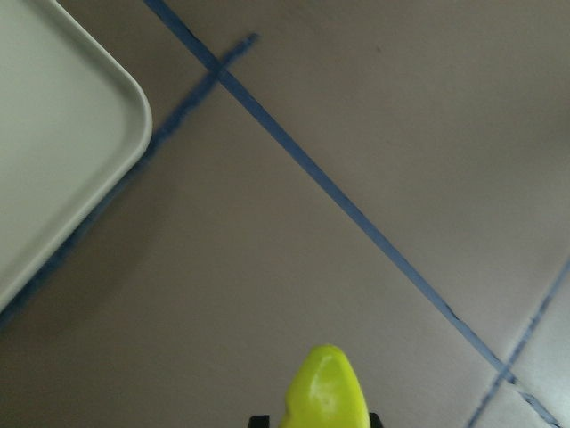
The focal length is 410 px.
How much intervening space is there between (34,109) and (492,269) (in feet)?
1.375

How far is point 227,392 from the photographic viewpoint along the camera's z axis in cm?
31.9

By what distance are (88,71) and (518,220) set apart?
1.357 ft

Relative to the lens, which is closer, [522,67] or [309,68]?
[309,68]

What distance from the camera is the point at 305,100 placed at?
0.316m

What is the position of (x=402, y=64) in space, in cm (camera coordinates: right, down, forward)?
(9.8, -12.7, 34.8)

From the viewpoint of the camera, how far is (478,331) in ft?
1.395

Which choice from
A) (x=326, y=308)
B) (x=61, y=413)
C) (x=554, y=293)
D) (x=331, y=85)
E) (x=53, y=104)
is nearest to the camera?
(x=53, y=104)

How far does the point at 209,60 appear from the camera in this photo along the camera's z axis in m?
0.284

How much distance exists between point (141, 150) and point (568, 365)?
1.771ft

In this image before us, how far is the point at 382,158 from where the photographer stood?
351mm

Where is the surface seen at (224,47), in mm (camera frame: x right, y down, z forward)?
(-42, -117, 287)

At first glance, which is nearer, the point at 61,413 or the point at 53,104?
the point at 53,104

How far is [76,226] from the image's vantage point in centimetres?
26.2

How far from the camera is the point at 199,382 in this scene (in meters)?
0.309

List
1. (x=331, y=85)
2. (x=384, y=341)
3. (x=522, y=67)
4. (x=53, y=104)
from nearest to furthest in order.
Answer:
(x=53, y=104), (x=331, y=85), (x=384, y=341), (x=522, y=67)

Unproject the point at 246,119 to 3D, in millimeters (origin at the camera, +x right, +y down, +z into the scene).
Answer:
(-28, -70, 299)

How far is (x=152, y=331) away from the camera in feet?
0.953

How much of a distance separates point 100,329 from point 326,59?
25.4cm

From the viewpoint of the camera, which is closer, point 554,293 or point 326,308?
point 326,308

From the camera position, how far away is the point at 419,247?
380 millimetres

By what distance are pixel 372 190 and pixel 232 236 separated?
5.02 inches

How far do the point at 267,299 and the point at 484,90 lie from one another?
11.01 inches
